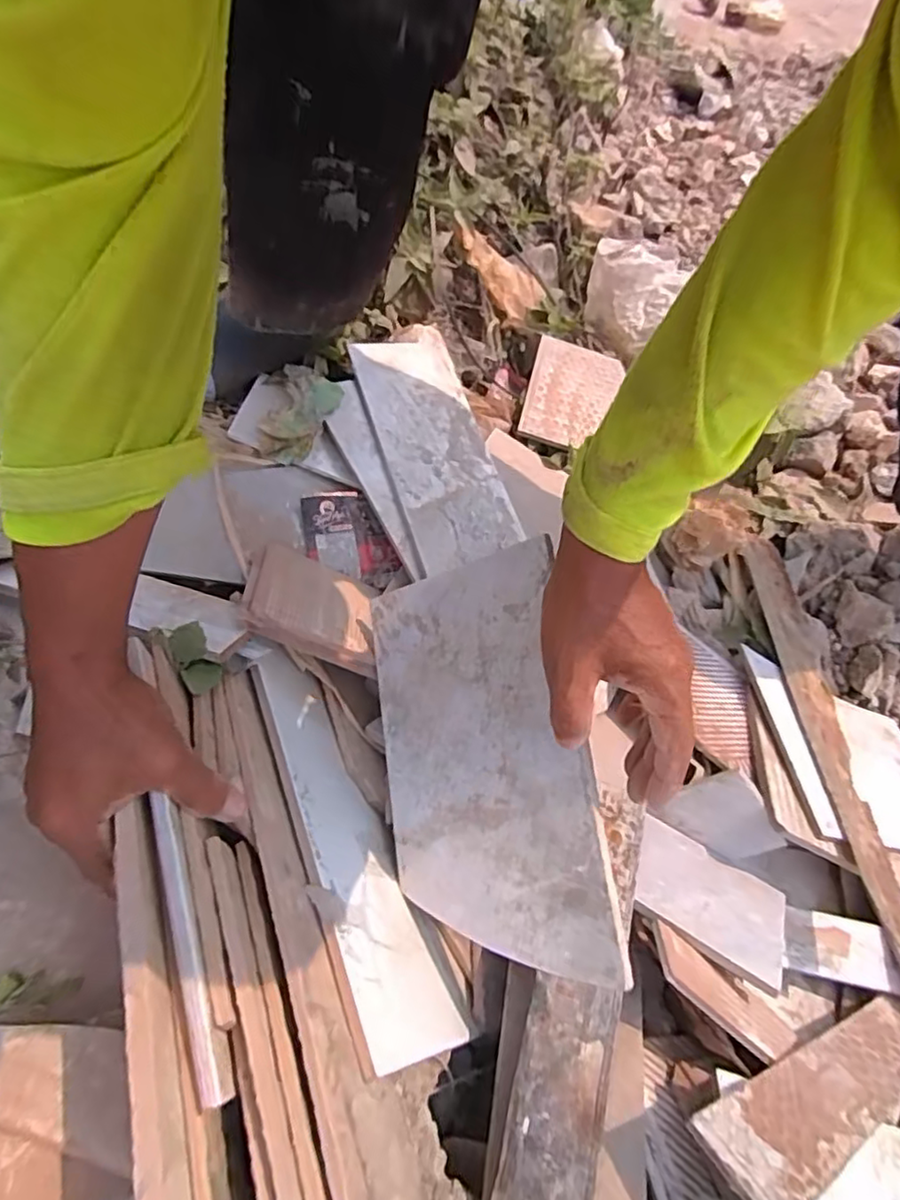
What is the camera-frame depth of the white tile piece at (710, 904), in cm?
47.0
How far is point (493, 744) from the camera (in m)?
0.422
